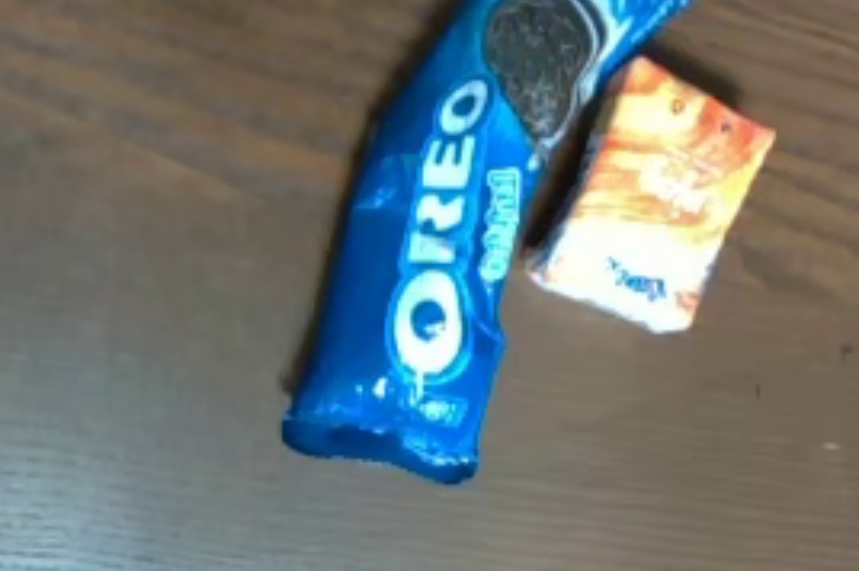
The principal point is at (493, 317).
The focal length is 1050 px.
Query: Identify the orange packet and give its position relative to the camera as x, y, z in millimetres, using the axes x right, y down, z forward.
Result: (54, -50, 314)
